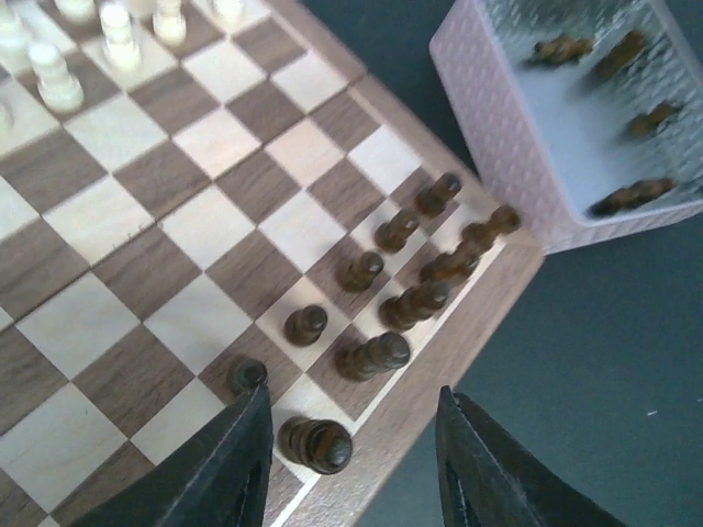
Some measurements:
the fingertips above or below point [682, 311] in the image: Below
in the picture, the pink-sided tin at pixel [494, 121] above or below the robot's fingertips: Above
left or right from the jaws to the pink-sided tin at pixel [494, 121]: Right
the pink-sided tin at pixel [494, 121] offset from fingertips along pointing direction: 8 in
